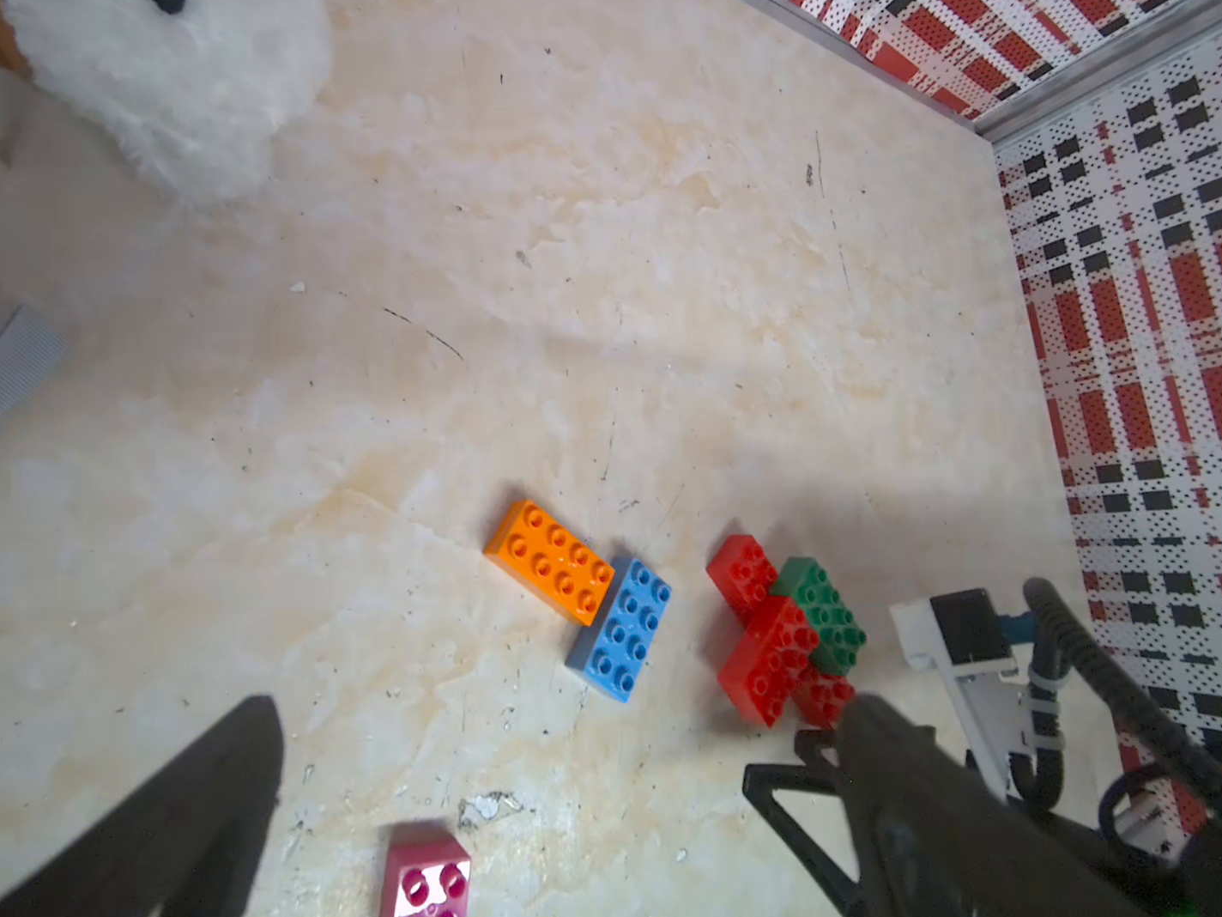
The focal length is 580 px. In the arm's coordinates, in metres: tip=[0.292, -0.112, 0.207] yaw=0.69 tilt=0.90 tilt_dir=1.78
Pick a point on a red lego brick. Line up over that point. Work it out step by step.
Red lego brick: at (780, 638)
Spot straight below the gripper: (336, 644)
Offset right in the image ≈ 0.245 m
Offset up in the image ≈ -0.005 m
Image right, in the arm's axes = (cos(yaw), sin(yaw)) = (cos(0.69), sin(0.69)) = (0.771, 0.637)
Image up, in the arm's axes = (-sin(yaw), cos(yaw)) = (-0.637, 0.771)
Move = offset right × image right + offset up × image up = 0.245 × (0.771, 0.637) + (-0.005) × (-0.637, 0.771) = (0.192, 0.152) m
Goal = tip + move = (0.292, -0.112) + (0.192, 0.152) = (0.484, 0.040) m
Length of the move = √(0.192² + 0.152²) = 0.245 m
Lined up before the move (within 0.02 m)? 0.245 ≥ 0.02, so no
